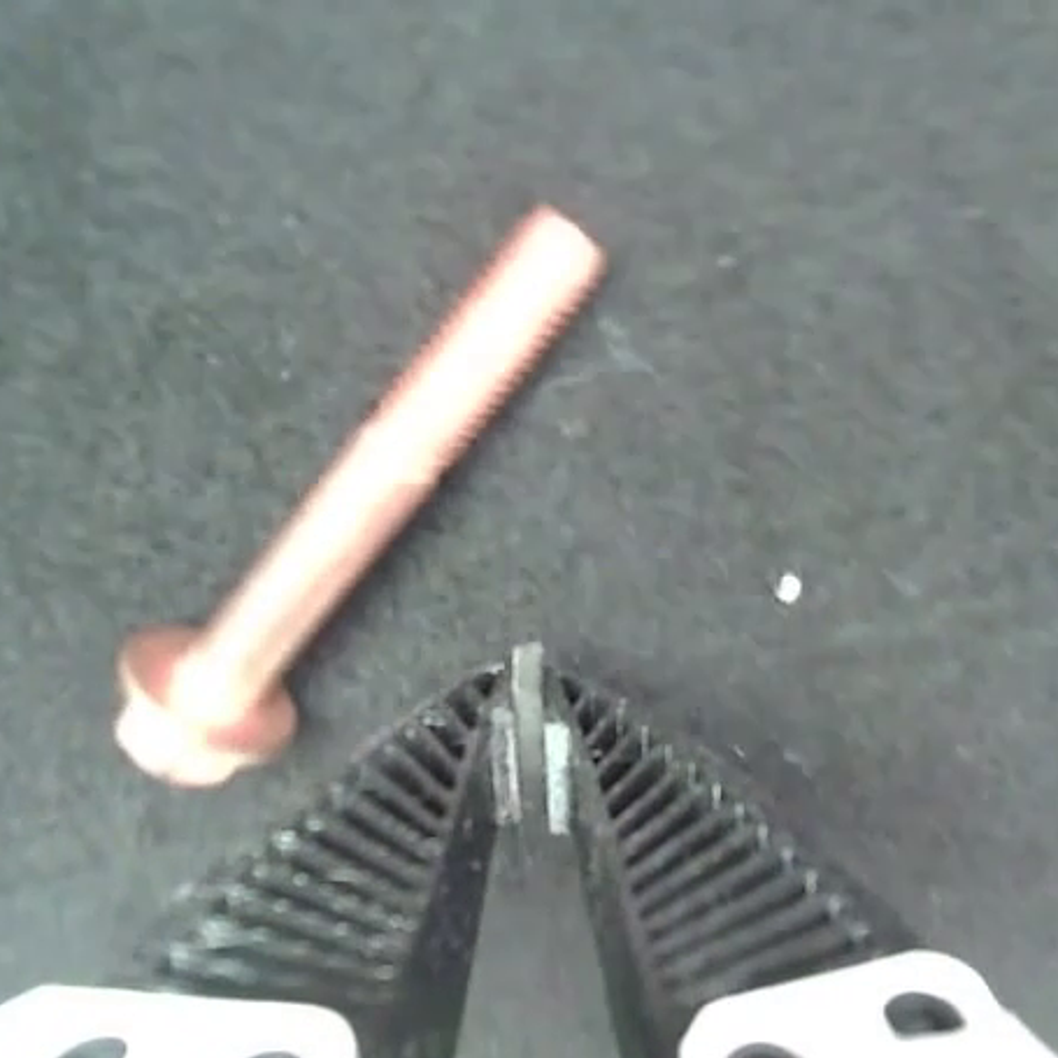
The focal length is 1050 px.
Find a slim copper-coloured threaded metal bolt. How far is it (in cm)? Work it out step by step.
Pixel: (205, 715)
Endpoints: (138, 764), (601, 274)
Apparent size = √((601 − 138)² + (764 − 274)²) = 674 px
True size ≈ 8.7 cm
Depth = focal length × true size / apparent size = 1050 × 8.7 / 674 = 13.6 cm
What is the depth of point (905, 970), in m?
0.080
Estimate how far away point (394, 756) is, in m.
0.108
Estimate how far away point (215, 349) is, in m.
0.139
